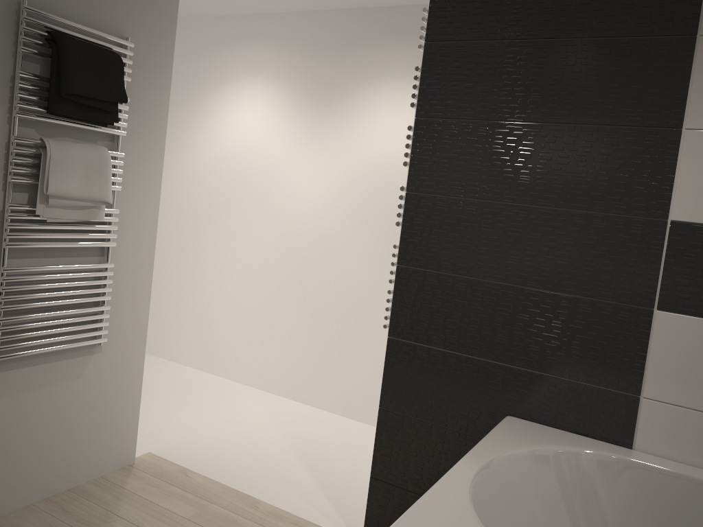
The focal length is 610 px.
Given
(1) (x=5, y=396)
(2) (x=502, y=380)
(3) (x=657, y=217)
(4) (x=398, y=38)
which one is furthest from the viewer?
(4) (x=398, y=38)

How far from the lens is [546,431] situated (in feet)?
6.54

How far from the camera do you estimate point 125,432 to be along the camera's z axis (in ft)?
9.18

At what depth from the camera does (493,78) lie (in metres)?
2.14

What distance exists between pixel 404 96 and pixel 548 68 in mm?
1621

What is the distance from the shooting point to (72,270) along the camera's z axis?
244 centimetres

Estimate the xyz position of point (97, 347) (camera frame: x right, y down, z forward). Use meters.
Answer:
(-1.08, 0.44, 2.60)

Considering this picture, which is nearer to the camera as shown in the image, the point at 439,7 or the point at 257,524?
the point at 439,7

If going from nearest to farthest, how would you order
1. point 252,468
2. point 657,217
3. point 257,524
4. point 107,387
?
point 657,217 → point 257,524 → point 107,387 → point 252,468

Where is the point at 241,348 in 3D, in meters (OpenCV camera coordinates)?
(-0.76, 0.73, 4.22)

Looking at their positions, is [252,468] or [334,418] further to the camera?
[334,418]

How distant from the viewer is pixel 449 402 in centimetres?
222

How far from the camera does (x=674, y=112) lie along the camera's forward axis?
186 centimetres

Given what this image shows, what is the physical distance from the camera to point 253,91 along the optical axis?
13.6 feet

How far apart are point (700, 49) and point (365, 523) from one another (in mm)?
2036

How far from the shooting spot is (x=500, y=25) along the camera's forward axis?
212 cm

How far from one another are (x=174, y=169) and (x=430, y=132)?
110 inches

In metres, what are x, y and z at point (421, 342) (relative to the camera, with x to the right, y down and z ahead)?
(0.26, 0.37, 2.27)

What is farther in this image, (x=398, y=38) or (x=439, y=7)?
(x=398, y=38)

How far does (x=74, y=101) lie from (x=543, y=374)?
1.94 metres

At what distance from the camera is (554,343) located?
2.04 m

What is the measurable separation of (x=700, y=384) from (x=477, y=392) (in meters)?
0.70

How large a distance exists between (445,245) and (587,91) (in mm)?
700
